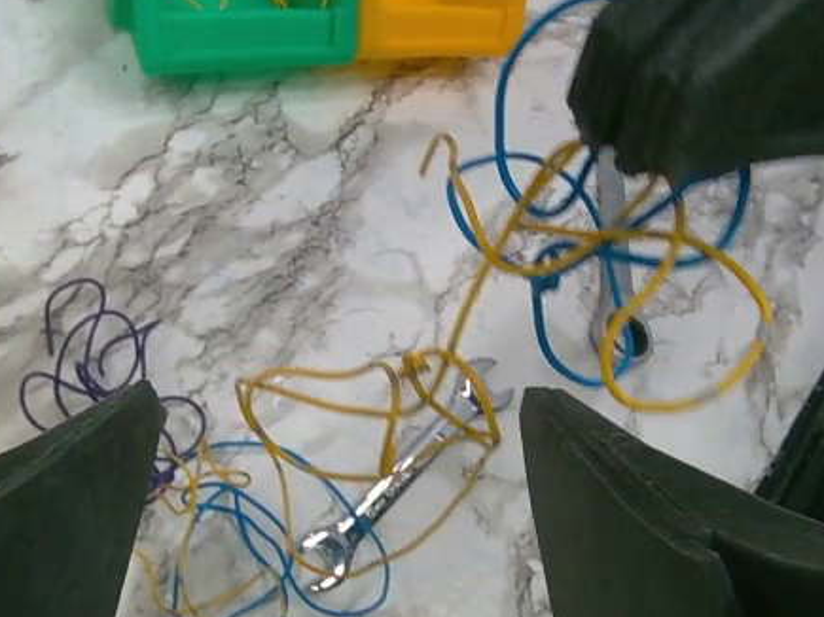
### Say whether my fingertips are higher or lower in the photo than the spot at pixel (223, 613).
Higher

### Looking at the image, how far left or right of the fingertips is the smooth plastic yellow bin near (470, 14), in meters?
Right by 0.063 m

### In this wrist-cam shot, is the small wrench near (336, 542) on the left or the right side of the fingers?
Left

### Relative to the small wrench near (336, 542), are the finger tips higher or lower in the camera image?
Higher

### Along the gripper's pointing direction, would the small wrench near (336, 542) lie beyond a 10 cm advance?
No

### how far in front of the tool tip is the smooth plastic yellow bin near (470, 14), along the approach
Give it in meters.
0.340 m

